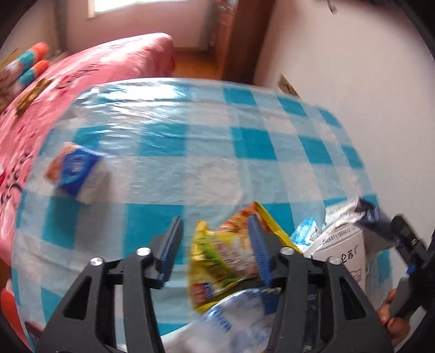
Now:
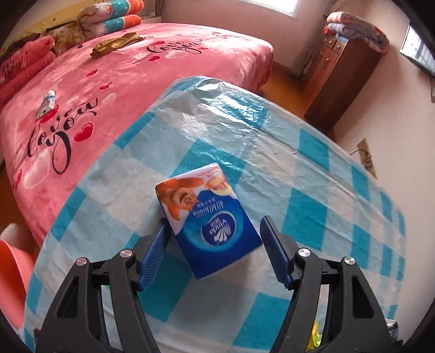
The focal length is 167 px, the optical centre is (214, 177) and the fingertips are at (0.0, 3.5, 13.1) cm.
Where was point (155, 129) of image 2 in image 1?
[56, 136]
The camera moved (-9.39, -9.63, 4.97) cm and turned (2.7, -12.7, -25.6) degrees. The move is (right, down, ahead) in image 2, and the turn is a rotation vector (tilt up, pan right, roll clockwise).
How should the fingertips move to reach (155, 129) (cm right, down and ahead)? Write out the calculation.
Match in image 1: (56, 136)
Lens distortion: too large to triangulate
Depth ≈ 16.5 cm
Right of the camera ≈ -6.3 cm
Down from the camera ≈ -5.1 cm
Offset = (right, down, depth) - fingertips = (-6.3, -5.1, 16.5) - (0.0, 3.5, 13.1) = (-6.3, -8.6, 3.4) cm
Between the fingers? no
